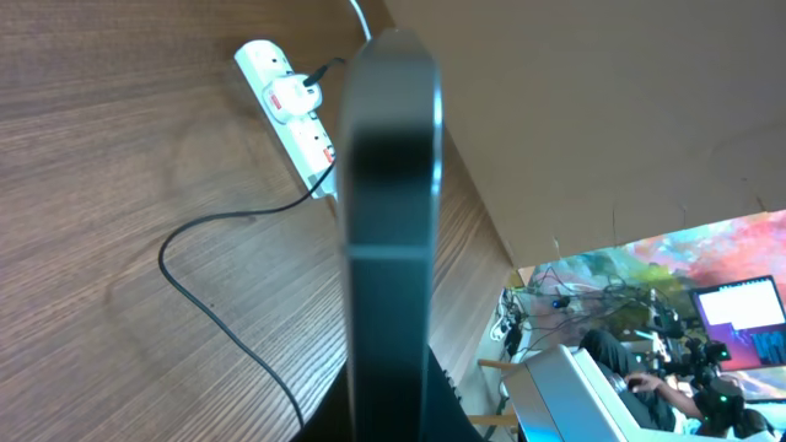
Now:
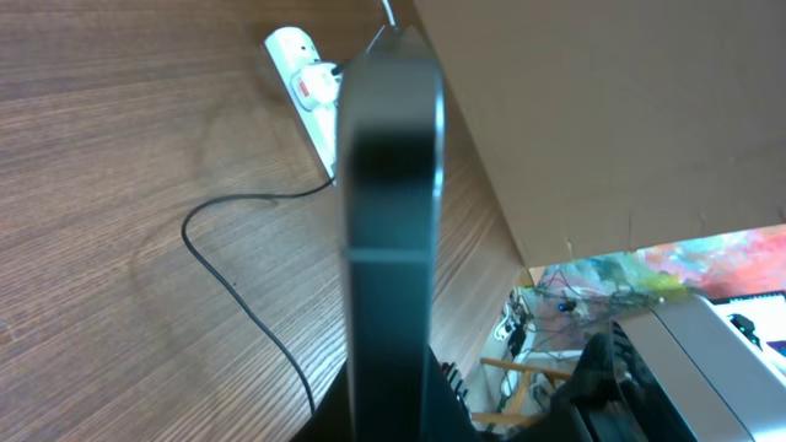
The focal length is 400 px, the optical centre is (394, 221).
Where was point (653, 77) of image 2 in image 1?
[628, 73]
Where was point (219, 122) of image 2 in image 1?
[189, 140]
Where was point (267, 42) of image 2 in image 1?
[236, 56]
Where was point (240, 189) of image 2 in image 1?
[213, 207]
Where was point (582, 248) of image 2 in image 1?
[568, 246]
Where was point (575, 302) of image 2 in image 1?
[568, 298]
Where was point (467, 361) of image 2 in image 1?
[459, 367]
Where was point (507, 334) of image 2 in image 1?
[503, 334]
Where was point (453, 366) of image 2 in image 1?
[445, 373]
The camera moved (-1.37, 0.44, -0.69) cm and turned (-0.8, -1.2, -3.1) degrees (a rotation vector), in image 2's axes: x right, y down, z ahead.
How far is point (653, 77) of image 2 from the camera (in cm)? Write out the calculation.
Match in image 1: (628, 73)
Lens distortion: small
Corrected for the turn = (628, 73) rotated by (0.8, 1.2, 3.1) degrees = (649, 78)
Disparity in x = 649 - 653 = -4 px, too small to triangulate
Depth ≈ 63.4 cm
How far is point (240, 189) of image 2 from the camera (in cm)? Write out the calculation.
Match in image 1: (213, 207)
Lens distortion: small
Corrected for the turn = (213, 207) rotated by (0.8, 1.2, 3.1) degrees = (224, 192)
Disparity in x = 224 - 240 = -16 px
Pixels from centre = 224 - 394 = -170 px
Depth = (focal length · move right - pixels from centre · move ahead) / disparity = (400 · (-1.37) - (-170) · (-0.69)) / (-16) = (-548 - 117.3) / (-16) = -665.3 / (-16) = 41.6 cm
